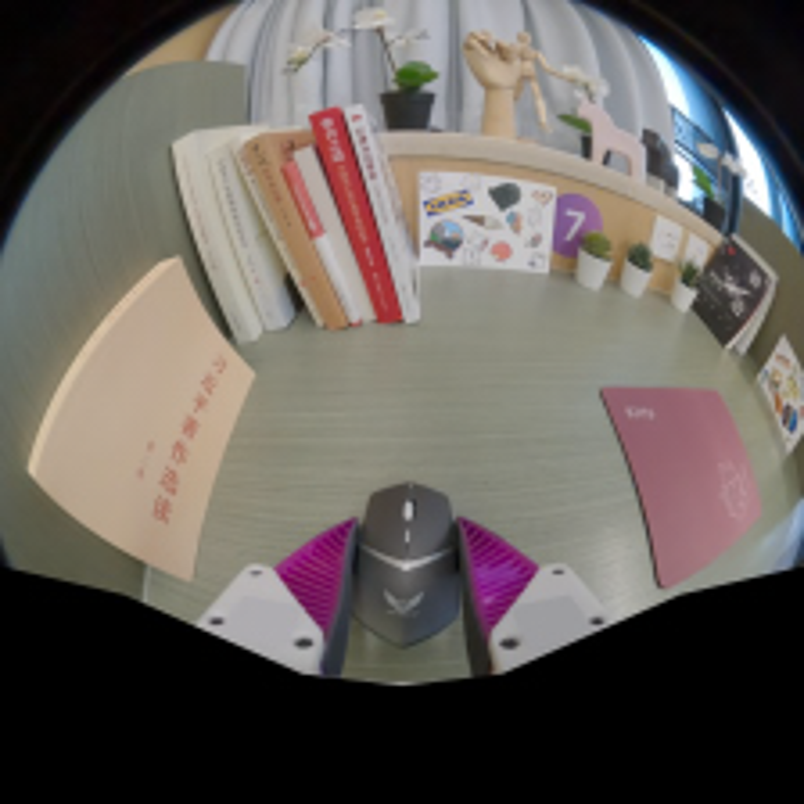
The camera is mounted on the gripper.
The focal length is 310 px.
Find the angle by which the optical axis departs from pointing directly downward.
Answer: around 40 degrees
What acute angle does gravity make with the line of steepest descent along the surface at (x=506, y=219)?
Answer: around 10 degrees
